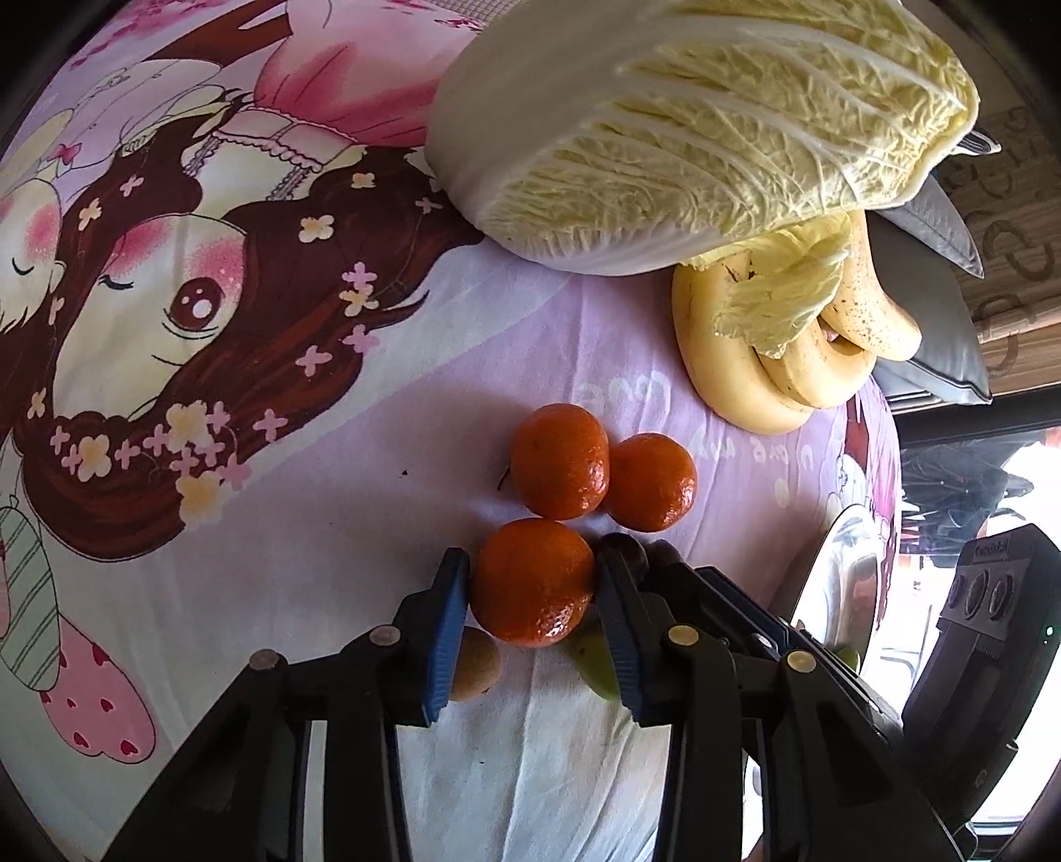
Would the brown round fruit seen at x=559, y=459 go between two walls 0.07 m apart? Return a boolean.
True
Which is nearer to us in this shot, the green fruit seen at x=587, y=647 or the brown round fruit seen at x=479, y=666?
The brown round fruit.
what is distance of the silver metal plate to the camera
0.268 m.
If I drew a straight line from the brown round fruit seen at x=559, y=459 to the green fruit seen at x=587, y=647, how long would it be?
0.072 m.
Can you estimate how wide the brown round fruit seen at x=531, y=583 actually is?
0.036 m.
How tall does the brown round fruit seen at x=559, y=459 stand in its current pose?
0.027 m.
